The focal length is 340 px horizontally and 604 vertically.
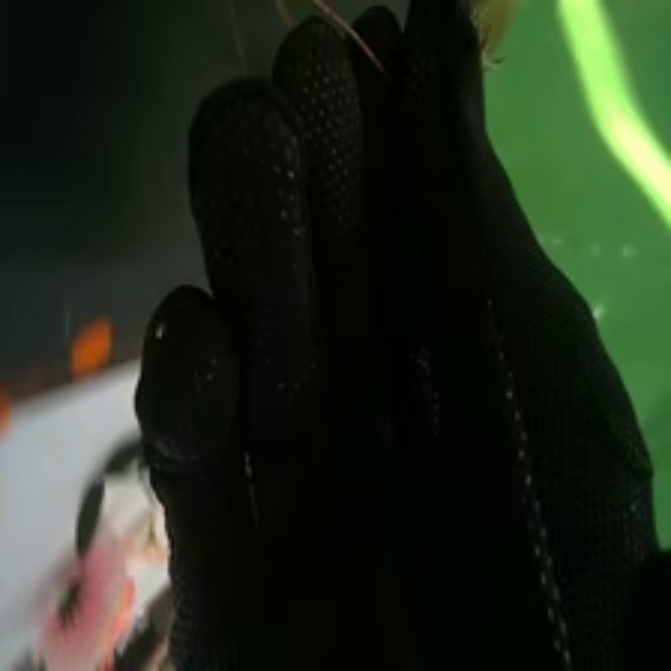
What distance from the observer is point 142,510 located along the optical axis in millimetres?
221
